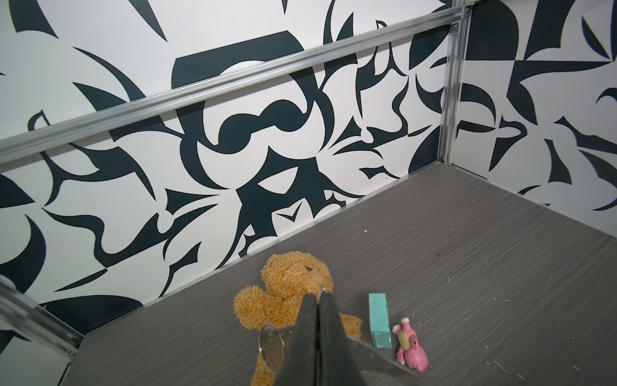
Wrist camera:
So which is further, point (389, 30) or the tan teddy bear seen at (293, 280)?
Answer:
point (389, 30)
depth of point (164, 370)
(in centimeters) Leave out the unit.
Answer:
42
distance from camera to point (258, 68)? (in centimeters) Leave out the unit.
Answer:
45
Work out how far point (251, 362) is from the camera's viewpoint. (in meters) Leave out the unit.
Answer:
0.39
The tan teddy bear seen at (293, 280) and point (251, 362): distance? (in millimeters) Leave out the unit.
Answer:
165
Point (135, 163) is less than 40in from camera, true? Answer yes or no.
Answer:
Yes.
